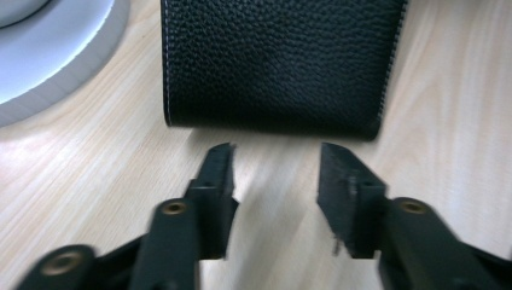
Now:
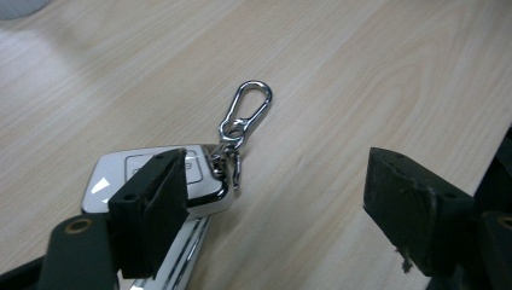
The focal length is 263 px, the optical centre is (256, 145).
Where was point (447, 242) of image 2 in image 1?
on the gripper
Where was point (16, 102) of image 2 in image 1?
out of view
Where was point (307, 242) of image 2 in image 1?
out of view
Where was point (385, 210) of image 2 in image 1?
on the gripper
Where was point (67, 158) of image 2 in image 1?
out of view
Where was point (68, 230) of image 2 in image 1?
on the gripper
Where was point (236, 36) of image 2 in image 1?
[126, 221]
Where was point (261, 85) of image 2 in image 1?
out of view
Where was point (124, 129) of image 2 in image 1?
out of view
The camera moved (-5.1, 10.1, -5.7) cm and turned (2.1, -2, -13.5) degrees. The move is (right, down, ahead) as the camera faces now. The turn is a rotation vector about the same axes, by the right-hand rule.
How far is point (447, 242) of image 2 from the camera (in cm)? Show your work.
Same point in image 1: it moves with the camera, so can't triangulate
Depth ~ 6.4 cm
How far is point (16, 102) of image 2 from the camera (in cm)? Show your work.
Same point in image 1: out of view, so can't triangulate
Depth ~ 15.8 cm
